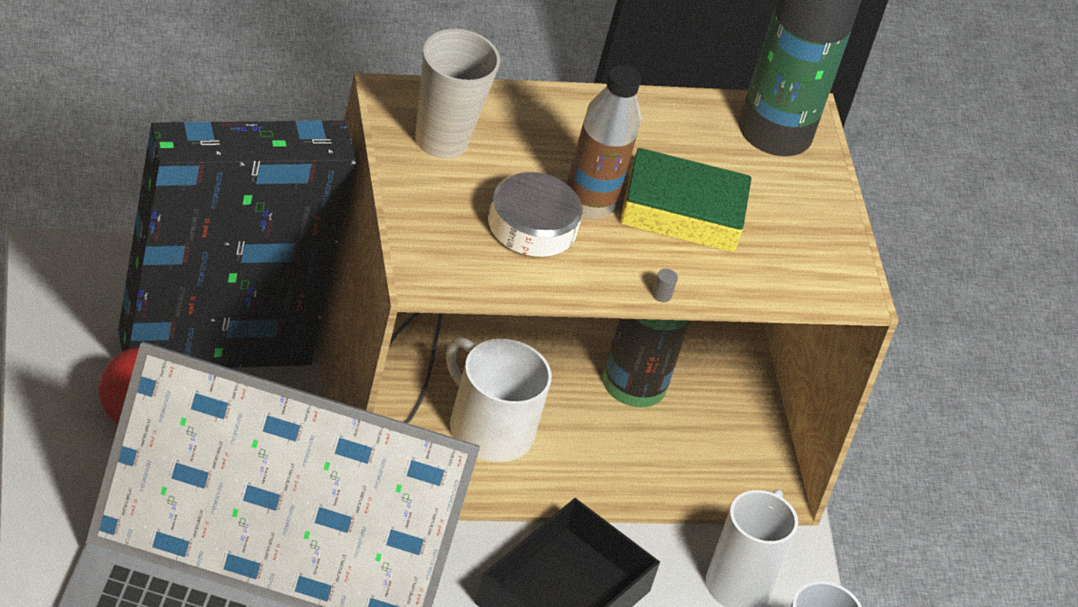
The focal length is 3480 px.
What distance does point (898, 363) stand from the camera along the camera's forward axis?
4636mm

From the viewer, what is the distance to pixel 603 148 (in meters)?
3.232

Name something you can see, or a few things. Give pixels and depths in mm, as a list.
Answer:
- tray (570, 566): 3390 mm

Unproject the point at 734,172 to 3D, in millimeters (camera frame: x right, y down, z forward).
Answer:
(186, -125, 3325)

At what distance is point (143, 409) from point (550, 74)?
1.748 m

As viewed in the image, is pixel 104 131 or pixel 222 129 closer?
pixel 222 129

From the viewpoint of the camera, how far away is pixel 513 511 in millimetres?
3420

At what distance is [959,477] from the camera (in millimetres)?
4513

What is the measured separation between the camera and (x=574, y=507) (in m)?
3.399

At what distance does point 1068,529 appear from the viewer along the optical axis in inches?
176.68

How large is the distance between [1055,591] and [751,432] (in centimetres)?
98.6

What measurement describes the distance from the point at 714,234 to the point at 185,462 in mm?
541

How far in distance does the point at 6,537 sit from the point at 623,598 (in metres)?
0.588

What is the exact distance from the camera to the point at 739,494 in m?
3.494

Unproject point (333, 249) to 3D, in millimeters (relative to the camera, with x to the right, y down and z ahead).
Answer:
(-200, -53, 3390)

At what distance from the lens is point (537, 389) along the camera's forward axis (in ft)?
11.392

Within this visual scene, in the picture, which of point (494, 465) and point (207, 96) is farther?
point (207, 96)
